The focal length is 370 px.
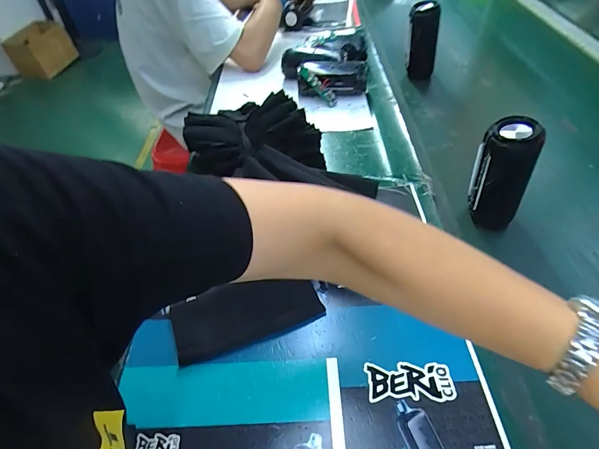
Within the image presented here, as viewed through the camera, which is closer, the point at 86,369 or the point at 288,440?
the point at 86,369

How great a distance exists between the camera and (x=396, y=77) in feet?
2.62

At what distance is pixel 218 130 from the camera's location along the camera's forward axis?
0.55 metres

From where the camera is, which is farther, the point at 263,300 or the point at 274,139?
the point at 274,139

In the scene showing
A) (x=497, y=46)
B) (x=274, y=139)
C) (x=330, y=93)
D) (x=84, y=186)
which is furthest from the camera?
(x=497, y=46)

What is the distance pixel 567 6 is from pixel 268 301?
184.3 centimetres

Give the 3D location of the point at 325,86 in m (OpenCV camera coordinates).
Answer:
(0.050, -0.267, 0.713)

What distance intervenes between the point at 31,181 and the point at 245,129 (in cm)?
42.3

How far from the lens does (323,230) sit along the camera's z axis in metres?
0.27

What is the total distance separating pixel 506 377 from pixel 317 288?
22.0 centimetres

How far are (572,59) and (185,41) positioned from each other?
0.79 m

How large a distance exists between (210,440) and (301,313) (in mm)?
154

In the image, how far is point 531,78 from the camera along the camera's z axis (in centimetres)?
74.4

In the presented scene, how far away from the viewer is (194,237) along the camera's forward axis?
0.710 ft

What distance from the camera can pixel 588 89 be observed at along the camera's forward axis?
26.78 inches

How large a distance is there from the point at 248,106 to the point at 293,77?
23.3cm

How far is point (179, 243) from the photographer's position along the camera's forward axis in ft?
0.69

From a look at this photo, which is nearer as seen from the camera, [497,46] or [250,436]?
[250,436]

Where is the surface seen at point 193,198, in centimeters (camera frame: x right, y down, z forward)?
(-6.3, -1.5, 21.9)

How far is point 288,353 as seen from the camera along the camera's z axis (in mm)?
402

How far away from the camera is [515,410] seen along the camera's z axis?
35.6 cm

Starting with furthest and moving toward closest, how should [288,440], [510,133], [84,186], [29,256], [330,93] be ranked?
1. [330,93]
2. [510,133]
3. [288,440]
4. [84,186]
5. [29,256]

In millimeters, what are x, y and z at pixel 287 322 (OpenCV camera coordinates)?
(-14, 112, 422)
